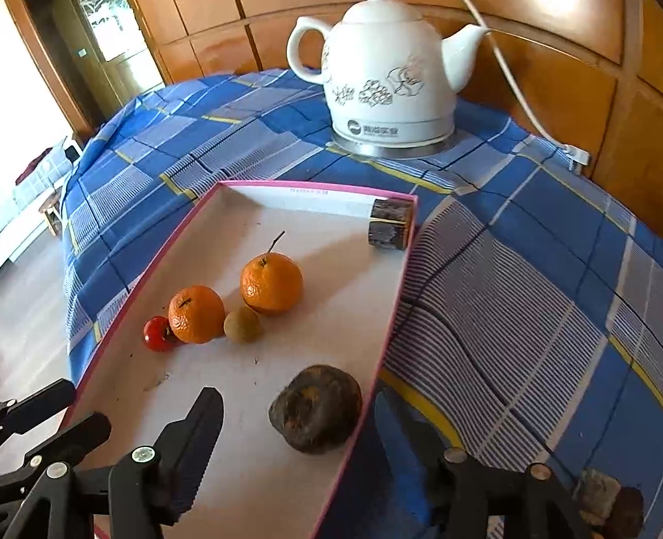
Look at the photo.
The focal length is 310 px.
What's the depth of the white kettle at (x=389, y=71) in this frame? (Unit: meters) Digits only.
0.246

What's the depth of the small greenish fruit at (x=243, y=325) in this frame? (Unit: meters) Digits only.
0.183

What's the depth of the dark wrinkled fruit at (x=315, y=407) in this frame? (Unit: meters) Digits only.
0.137

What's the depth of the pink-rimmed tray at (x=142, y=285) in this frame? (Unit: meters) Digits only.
0.212

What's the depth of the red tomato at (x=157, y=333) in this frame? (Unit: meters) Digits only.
0.185

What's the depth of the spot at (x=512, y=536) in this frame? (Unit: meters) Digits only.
0.048

